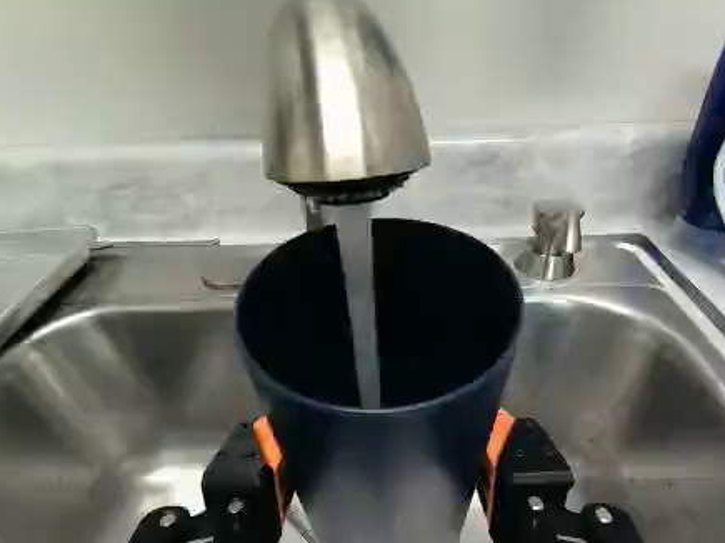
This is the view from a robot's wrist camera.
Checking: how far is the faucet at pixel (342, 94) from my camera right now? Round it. ~12 centimeters
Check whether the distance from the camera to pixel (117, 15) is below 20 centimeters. no
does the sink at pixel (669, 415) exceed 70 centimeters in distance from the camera no
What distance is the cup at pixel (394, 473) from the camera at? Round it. ~9 centimeters
